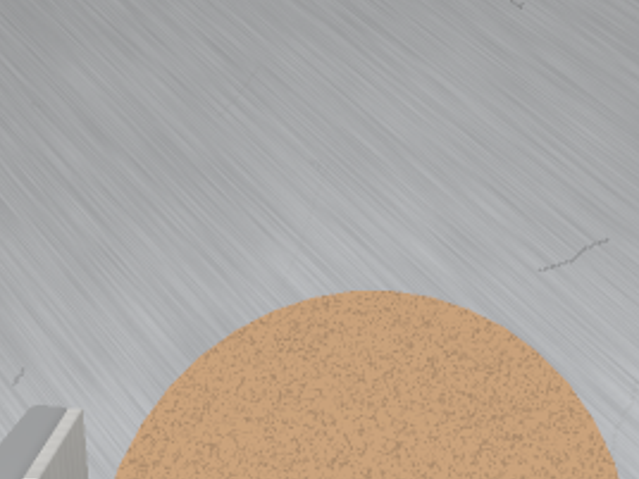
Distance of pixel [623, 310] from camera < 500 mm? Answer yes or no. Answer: Yes
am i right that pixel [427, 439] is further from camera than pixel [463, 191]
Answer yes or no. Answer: No
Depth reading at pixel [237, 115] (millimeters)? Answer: 254 mm
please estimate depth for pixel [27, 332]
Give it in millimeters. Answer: 230 mm
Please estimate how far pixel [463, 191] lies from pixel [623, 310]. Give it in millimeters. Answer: 48 mm
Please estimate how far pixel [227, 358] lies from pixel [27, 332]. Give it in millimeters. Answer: 48 mm
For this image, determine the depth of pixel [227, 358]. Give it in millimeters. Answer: 217 mm
